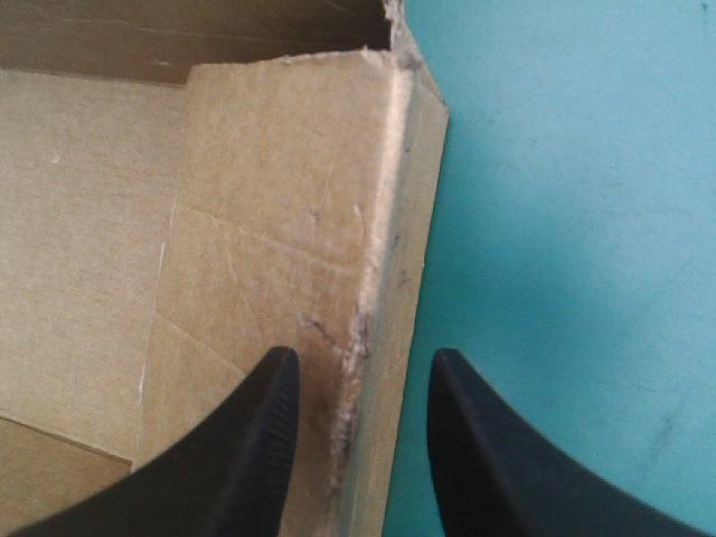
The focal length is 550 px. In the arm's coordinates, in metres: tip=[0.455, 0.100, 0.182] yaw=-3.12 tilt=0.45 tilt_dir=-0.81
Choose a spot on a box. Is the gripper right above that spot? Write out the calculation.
Box: pixel (154, 144)
Going straight down, the gripper lands at: (363, 387)
Offset right in the image: about -0.112 m
Offset up in the image: about 0.065 m
Image right, in the arm's axes = (cos(yaw), sin(yaw)) = (cos(-3.12), sin(-3.12)) = (-1.000, -0.022)
Image up, in the arm's axes = (-sin(yaw), cos(yaw)) = (0.022, -1.000)
Move = offset right * image right + offset up * image up = -0.112 * (-1.000, -0.022) + 0.065 * (0.022, -1.000) = (0.113, -0.063) m
Goal = tip + move = (0.455, 0.100) + (0.113, -0.063) = (0.568, 0.037) m
Distance to move = sqrt(0.113^2 + (-0.063)^2) = 0.129 m
Lined up (within 0.02 m)? 0.129 >= 0.02, so no
